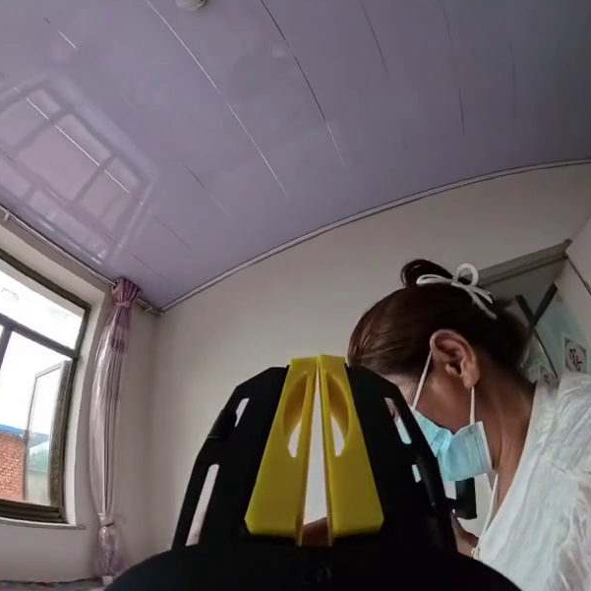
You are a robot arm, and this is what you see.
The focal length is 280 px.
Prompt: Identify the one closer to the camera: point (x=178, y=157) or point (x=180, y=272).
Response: Point (x=178, y=157).

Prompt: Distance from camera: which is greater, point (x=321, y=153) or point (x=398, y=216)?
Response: Point (x=398, y=216).

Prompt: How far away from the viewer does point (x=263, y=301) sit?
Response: 2.26m.

